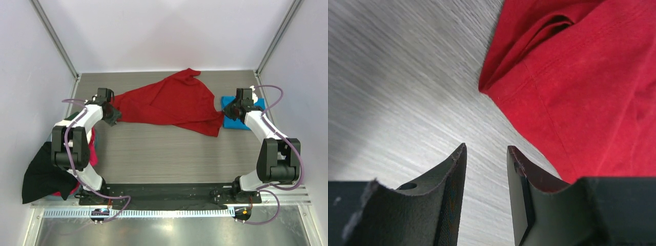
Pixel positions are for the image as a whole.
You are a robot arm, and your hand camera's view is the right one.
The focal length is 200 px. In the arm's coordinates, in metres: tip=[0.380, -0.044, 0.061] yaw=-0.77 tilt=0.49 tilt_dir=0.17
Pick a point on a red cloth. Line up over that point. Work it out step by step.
Red cloth: at (584, 87)
Spot straight below the gripper: (472, 119)
Offset right in the image ~ 0.111 m
Offset up in the image ~ 0.026 m
Image right, in the arm's axes = (cos(yaw), sin(yaw)) = (cos(-0.77), sin(-0.77)) = (0.718, -0.696)
Image up, in the arm's axes = (-sin(yaw), cos(yaw)) = (0.696, 0.718)
Move = offset right * image right + offset up * image up = 0.111 * (0.718, -0.696) + 0.026 * (0.696, 0.718) = (0.098, -0.059) m
Target = tip + move = (0.380, -0.044) + (0.098, -0.059) = (0.478, -0.103) m
Distance to move = sqrt(0.098**2 + (-0.059)**2) = 0.114 m
Lined up to begin with (within 0.02 m)? 0.114 >= 0.02, so no
